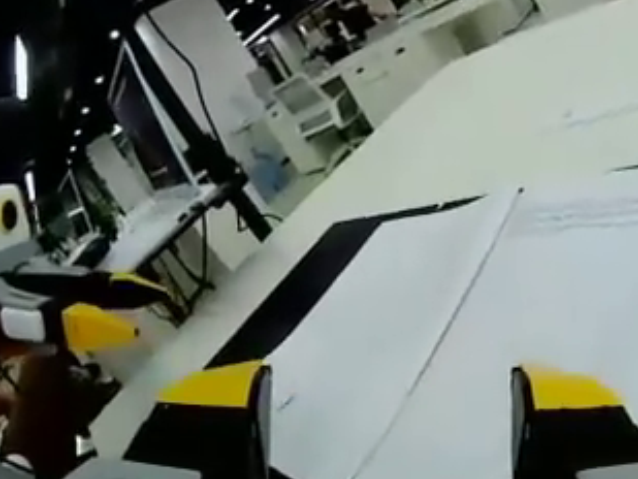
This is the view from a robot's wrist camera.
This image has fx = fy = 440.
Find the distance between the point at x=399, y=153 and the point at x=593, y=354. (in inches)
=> 21.3 inches
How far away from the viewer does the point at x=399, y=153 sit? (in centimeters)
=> 69.0 centimeters
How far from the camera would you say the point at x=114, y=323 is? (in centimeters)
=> 25.0 centimeters
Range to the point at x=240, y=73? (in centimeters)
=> 451.4 centimeters
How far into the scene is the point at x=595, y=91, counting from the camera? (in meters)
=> 0.431 meters
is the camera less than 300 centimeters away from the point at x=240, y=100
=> No
